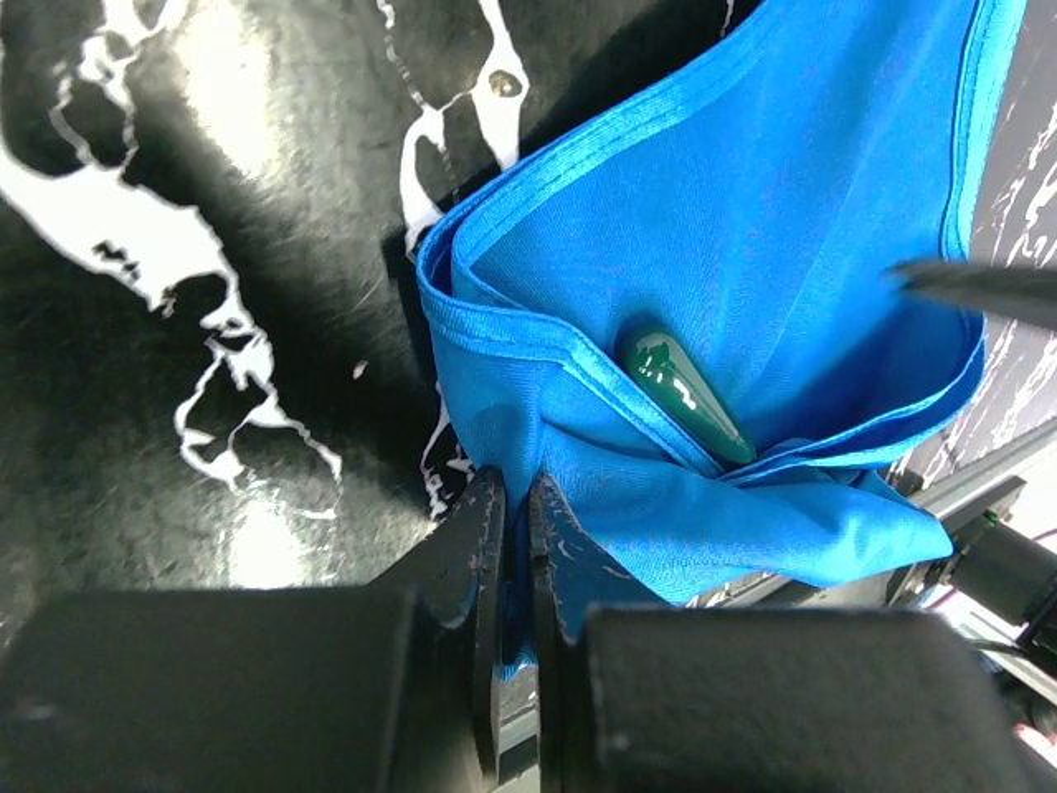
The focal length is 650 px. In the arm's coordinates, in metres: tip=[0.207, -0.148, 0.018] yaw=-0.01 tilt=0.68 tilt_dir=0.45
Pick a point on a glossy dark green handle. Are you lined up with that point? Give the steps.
Glossy dark green handle: at (686, 394)
Where the gripper would land, going straight down: (496, 461)
Gap right in the image ≈ 0.051 m
Gap up in the image ≈ 0.008 m
Image right, in the arm's axes = (cos(yaw), sin(yaw)) = (cos(-0.01), sin(-0.01)) = (1.000, -0.010)
Image up, in the arm's axes = (-sin(yaw), cos(yaw)) = (0.010, 1.000)
Move = gap right × image right + gap up × image up = 0.051 × (1.000, -0.010) + 0.008 × (0.010, 1.000) = (0.051, 0.007) m
Goal = tip + move = (0.207, -0.148) + (0.051, 0.007) = (0.258, -0.141) m
Length of the move = √(0.051² + 0.007²) = 0.051 m
Lined up (within 0.02 m)? 0.051 ≥ 0.02, so no
